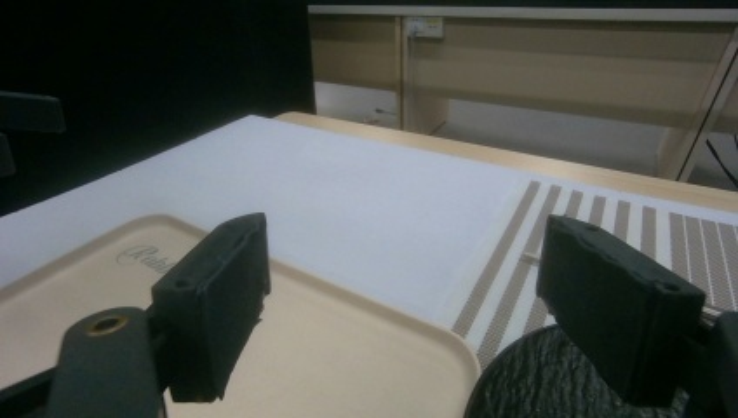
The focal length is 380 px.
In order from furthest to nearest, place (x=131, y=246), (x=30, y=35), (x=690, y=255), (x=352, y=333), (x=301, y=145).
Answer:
(x=30, y=35), (x=301, y=145), (x=131, y=246), (x=690, y=255), (x=352, y=333)

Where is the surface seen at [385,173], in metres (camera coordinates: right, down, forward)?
(0.022, -0.045, 0.485)

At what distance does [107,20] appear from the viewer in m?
0.903

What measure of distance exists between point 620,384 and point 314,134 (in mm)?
566

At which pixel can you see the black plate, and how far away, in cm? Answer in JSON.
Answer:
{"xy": [538, 384], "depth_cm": 22.1}

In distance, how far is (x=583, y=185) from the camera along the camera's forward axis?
17.02 inches

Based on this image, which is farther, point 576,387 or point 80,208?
point 80,208

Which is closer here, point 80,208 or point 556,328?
point 556,328

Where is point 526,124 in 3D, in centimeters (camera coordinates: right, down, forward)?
(98.9, -52.7, 236.1)

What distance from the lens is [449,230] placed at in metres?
0.378

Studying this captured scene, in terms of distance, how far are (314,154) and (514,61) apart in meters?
1.303

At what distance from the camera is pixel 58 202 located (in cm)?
45.5

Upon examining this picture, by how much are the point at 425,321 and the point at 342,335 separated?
0.061 metres

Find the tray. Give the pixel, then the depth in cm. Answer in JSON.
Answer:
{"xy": [331, 347], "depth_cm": 26.5}

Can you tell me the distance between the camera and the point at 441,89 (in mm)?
1732

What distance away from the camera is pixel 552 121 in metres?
2.394

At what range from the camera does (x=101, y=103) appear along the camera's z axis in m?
0.929

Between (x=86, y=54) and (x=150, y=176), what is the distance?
2.054ft

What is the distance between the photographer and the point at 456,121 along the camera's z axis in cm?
243.2
